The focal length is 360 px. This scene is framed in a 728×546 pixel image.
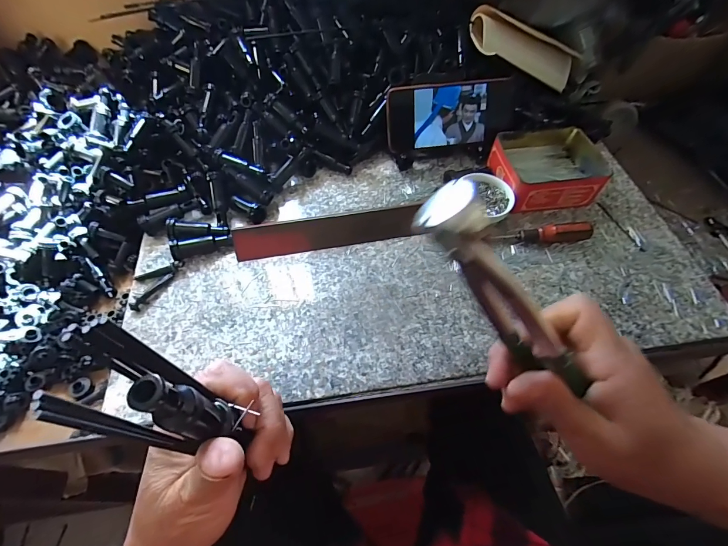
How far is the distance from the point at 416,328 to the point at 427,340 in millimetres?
16

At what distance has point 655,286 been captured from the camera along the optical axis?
40.0 centimetres

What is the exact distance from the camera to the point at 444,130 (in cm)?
47.5

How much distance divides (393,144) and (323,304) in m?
0.243

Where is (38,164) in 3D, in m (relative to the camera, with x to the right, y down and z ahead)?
(-0.389, -0.129, 0.430)

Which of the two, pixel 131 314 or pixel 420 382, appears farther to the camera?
pixel 131 314

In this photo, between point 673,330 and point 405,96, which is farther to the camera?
point 405,96

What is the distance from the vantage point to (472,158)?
51.1cm

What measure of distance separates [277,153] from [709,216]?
605 millimetres

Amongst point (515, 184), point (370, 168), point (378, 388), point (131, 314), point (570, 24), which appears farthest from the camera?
point (570, 24)

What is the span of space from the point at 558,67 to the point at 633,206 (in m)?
0.283

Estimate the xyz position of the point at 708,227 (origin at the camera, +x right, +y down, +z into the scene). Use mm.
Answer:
(473, -62, 483)

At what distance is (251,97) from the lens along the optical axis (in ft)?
1.570

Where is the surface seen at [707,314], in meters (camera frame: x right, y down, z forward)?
(0.371, 0.045, 0.381)

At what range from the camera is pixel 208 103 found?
0.481m

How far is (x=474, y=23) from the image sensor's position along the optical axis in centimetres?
50.7

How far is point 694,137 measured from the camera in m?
0.593

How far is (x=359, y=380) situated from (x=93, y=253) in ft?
1.115

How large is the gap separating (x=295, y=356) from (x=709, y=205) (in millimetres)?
605

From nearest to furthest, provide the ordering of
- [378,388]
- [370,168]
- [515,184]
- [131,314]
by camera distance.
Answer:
[378,388] < [131,314] < [515,184] < [370,168]

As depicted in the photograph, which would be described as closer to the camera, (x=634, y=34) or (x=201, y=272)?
(x=201, y=272)

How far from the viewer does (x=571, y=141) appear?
1.600 feet

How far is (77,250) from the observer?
1.342 feet
